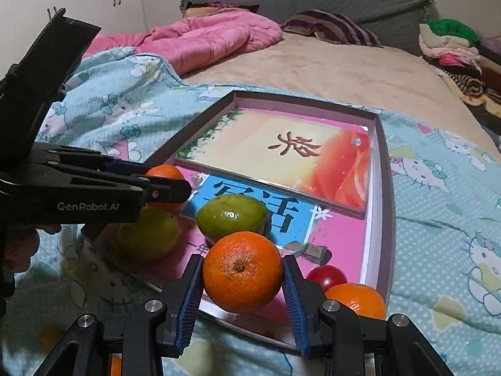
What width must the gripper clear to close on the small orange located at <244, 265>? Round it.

Approx. 0.04 m.

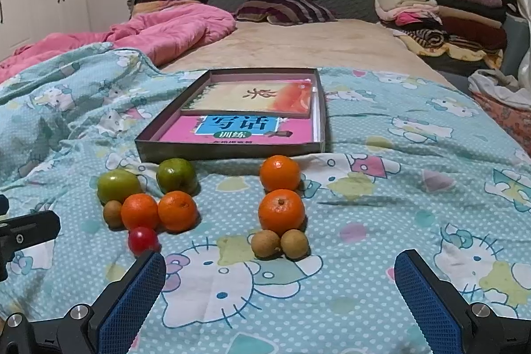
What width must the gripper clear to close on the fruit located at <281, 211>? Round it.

Approx. 0.04 m.

